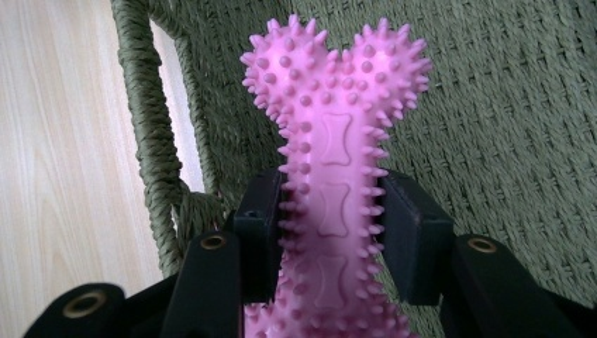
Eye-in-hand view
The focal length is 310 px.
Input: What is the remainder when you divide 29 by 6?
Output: The remainder is 5, because 6 times 4 is 24 and 29 minus 24 is 5.
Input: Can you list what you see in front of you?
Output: I see a pink spiky bone-shaped toy, a green woven basket-like surface with a rope-like edge, a pale wood-grain surface, and my black gripper fingers.
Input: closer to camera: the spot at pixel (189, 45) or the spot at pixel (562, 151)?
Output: Of the spot at pixel (189, 45) and the spot at pixel (562, 151), nearest the camera position is the spot at pixel (189, 45).
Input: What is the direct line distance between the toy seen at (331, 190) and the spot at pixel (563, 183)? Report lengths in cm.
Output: Measured in 3D, the distance from the toy seen at (331, 190) to the spot at pixel (563, 183) is 18.6 centimeters.
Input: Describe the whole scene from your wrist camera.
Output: A pink bone-shaped toy covered in spiky nubs sits between my two black gripper fingers. Behind it is a dark green woven surface with a thick braided edge, and a pale wood-grain surface shows on the left.
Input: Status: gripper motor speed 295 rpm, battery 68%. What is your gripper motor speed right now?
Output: 295 rpm
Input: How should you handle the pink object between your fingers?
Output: I should grip it firmly but gently around its narrow middle section, keeping it steady so the nubs don't make it slip.
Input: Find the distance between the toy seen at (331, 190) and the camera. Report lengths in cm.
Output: Seen from the camera, the toy seen at (331, 190) lies at a depth of 7.6 centimeters.
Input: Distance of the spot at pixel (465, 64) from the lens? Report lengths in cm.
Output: Along the camera's viewing axis, the spot at pixel (465, 64) is 19.7 centimeters out.
